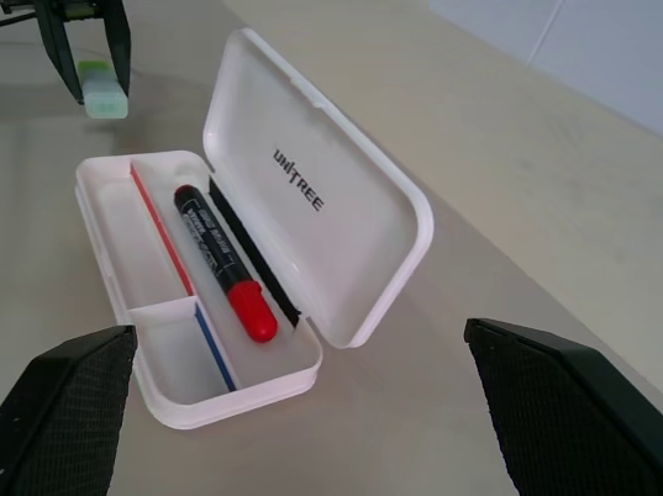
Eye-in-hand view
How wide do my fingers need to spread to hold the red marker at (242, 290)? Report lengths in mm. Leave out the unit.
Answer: 17
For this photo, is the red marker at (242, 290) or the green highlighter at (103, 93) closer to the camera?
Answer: red marker
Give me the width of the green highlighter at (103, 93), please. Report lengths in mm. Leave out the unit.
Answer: 24
